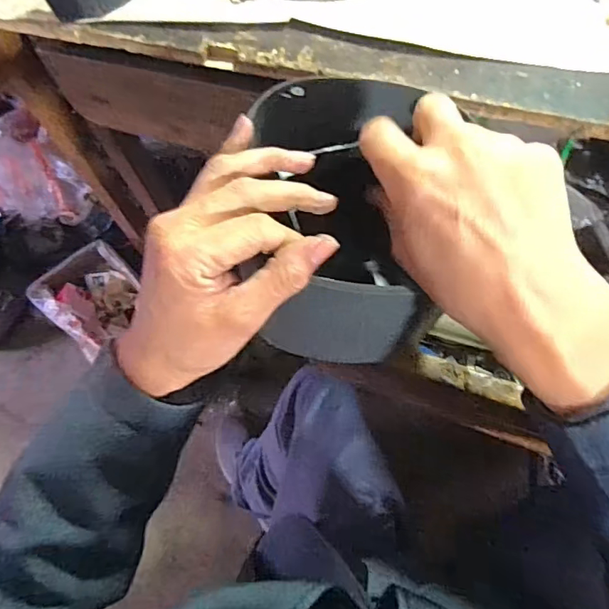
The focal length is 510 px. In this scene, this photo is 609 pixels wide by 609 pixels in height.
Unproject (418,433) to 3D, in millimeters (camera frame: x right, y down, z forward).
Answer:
(139, 151, 640)

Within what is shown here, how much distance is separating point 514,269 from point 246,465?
32.10 inches

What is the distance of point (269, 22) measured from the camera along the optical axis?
1.506ft

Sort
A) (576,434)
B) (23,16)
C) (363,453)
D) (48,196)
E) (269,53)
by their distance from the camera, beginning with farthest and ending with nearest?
1. (48,196)
2. (363,453)
3. (23,16)
4. (269,53)
5. (576,434)

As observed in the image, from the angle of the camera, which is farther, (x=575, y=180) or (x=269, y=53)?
(x=575, y=180)

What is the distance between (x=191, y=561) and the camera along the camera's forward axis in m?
1.04

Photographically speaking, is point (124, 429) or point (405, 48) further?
point (405, 48)

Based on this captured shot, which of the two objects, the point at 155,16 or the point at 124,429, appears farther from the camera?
the point at 155,16

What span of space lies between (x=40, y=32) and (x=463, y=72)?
0.43m

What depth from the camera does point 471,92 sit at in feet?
1.33

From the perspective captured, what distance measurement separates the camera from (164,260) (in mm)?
252

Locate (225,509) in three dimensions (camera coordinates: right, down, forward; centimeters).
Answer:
(-15.9, 40.3, 109.2)

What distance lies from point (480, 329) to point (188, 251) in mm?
147

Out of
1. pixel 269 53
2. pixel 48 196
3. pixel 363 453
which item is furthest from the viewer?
pixel 48 196

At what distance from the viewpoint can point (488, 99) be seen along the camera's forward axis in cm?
40.3

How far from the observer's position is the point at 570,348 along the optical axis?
23.1cm

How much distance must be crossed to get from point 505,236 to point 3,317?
130.2 centimetres

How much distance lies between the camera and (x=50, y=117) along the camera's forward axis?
80.4 cm

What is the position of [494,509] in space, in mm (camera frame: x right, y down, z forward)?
(208, 218, 587)

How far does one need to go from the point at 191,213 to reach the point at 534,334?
180 mm

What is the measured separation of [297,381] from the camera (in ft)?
2.34

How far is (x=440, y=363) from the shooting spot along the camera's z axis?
0.41m

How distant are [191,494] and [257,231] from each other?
91.7 cm
